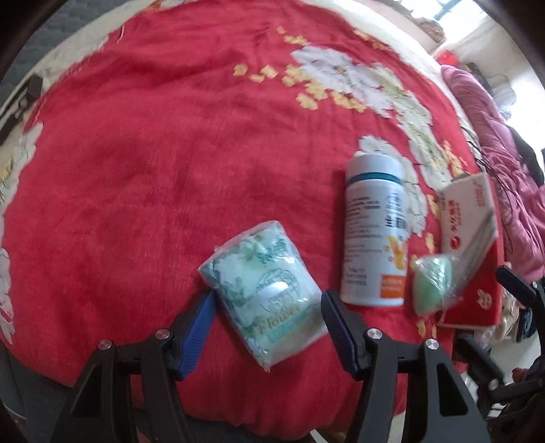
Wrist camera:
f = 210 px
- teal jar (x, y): Teal jar not found.
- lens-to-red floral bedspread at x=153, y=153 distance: 12.0 cm.
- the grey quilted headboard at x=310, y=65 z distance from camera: Not found.
